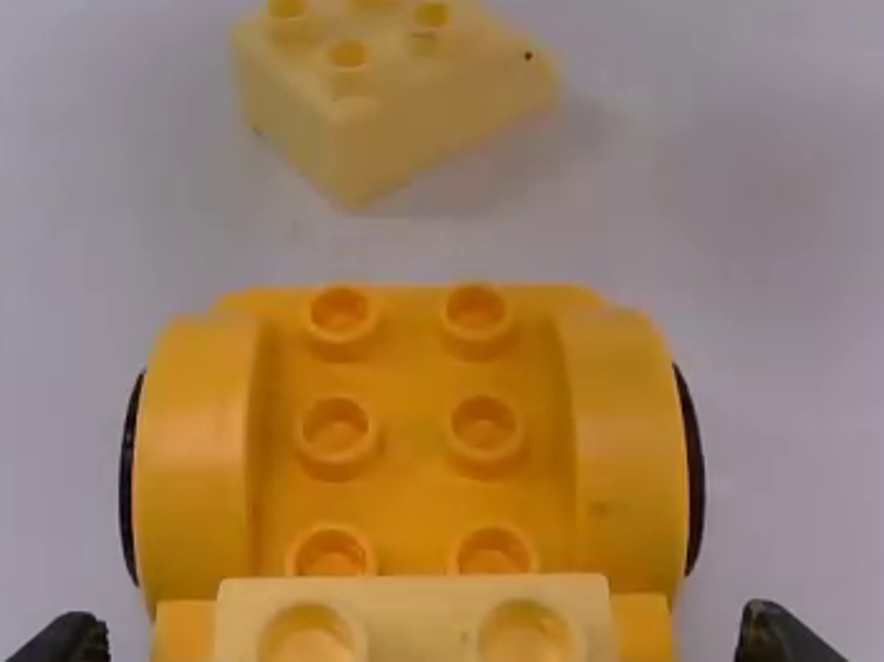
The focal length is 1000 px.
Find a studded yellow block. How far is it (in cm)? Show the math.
Position in the image: (377, 72)
Endpoints: (261, 130), (486, 10)
Apparent span = sqrt((486 - 261)**2 + (130 - 10)**2) = 255 px
True span ~ 4.3 cm
Depth = focal length * true span / apparent span = 1000 * 4.3 / 255 = 16.9 cm
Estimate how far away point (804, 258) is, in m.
0.15
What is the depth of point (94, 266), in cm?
15.5
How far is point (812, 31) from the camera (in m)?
0.19
